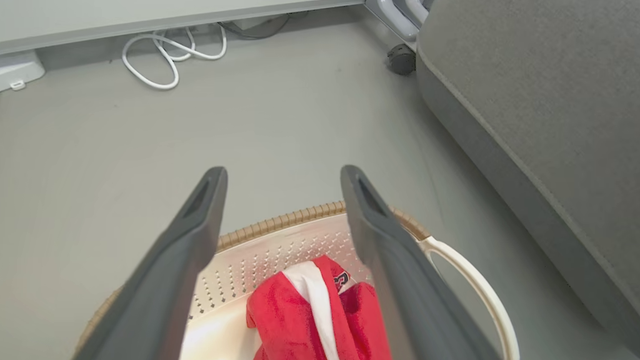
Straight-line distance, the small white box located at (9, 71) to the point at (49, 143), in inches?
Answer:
6.3 inches
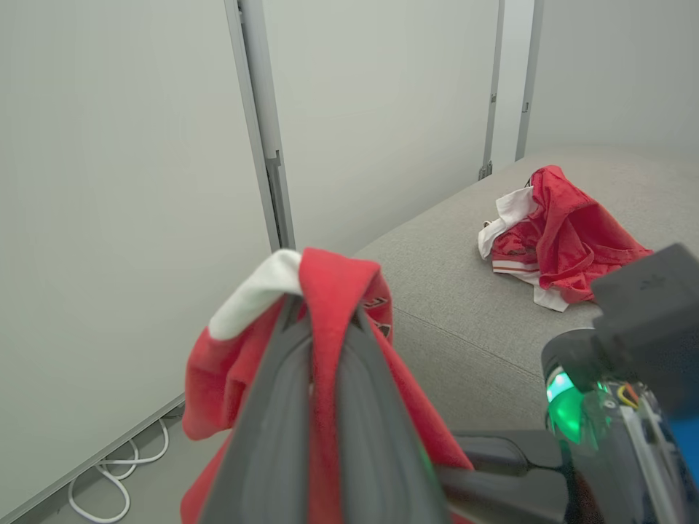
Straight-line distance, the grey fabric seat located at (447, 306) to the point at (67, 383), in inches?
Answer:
24.1 inches
